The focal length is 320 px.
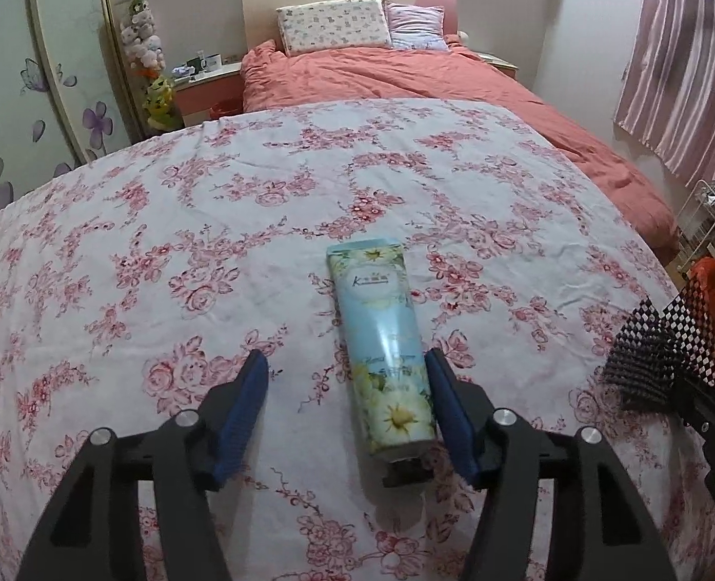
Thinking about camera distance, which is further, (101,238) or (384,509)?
(101,238)

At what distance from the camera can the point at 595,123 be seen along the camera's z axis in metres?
1.80

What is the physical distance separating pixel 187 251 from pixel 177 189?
0.07 meters

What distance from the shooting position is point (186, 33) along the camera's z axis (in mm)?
1246

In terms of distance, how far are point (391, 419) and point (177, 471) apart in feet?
0.21

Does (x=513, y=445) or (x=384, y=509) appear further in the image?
(x=384, y=509)

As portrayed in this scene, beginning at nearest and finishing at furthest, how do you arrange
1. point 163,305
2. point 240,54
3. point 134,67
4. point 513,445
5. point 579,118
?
1. point 513,445
2. point 163,305
3. point 134,67
4. point 240,54
5. point 579,118

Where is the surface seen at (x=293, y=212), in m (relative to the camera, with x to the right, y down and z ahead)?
(-0.038, -0.046, 0.180)

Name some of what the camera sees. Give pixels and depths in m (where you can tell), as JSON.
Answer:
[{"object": "light blue flowered tube", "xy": [382, 347], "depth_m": 0.112}, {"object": "floral tablecloth", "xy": [144, 255], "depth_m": 0.159}, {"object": "wardrobe door", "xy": [16, 101]}, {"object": "mat", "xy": [667, 353]}]

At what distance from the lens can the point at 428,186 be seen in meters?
0.20

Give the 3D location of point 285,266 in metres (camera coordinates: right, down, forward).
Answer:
(-0.036, -0.012, 0.156)

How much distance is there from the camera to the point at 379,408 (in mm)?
97

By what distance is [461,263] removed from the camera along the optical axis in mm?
160

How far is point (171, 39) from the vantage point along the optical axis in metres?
1.23

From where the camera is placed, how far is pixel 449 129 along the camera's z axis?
25.9 cm

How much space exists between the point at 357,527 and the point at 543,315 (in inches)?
5.09

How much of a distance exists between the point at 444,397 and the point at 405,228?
10.6cm

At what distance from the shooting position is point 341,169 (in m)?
0.21
